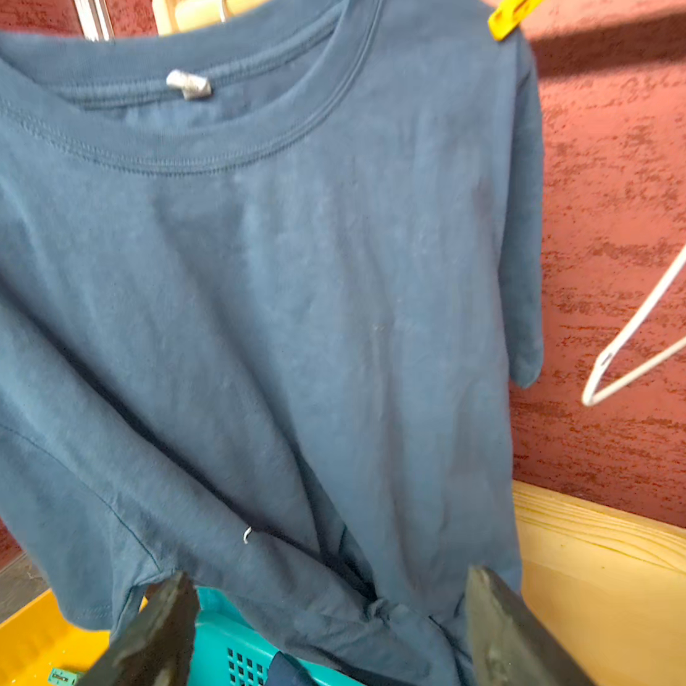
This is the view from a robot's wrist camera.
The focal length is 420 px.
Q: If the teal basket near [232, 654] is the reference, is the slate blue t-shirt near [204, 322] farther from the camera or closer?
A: closer
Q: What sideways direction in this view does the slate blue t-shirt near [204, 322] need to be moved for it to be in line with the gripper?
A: right
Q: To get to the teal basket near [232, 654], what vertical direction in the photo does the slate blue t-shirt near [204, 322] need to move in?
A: down
